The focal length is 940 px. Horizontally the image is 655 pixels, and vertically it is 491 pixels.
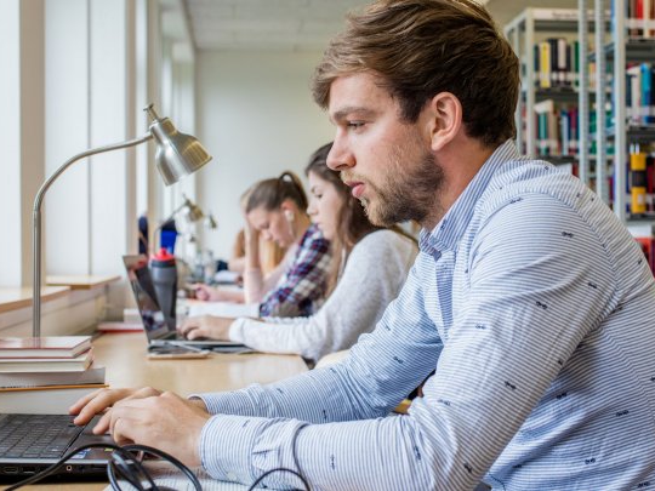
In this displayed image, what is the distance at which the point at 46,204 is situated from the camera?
3.73m

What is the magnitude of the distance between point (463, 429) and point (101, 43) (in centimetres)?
396

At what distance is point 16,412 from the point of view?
1360 millimetres

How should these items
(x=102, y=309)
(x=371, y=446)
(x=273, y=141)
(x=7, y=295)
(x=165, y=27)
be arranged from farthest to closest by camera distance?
(x=273, y=141) > (x=165, y=27) > (x=102, y=309) > (x=7, y=295) > (x=371, y=446)

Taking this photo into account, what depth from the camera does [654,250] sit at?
4.55 m

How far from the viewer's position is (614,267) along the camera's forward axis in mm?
990

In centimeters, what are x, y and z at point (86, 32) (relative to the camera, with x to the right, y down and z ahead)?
(-108, -95, 422)

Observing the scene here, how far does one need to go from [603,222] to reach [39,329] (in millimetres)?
1143

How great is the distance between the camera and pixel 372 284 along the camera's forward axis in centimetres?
247

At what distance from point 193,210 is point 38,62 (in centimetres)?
246

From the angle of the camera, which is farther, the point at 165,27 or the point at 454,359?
the point at 165,27

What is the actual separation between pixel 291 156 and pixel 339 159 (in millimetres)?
9185

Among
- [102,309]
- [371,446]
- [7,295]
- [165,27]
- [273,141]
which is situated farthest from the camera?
[273,141]

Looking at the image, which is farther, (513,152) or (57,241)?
(57,241)

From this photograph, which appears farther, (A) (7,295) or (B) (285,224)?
(B) (285,224)

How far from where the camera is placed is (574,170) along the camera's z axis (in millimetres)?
5832

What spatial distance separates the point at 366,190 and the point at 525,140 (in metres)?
4.57

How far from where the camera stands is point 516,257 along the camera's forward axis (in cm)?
93

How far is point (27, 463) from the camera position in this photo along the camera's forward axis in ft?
3.50

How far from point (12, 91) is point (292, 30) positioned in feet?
23.7

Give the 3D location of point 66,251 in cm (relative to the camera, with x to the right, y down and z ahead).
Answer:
(-110, 3, 396)

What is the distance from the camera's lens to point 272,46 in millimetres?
10155

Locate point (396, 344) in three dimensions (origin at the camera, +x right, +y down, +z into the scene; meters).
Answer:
(0.10, 0.15, 1.38)
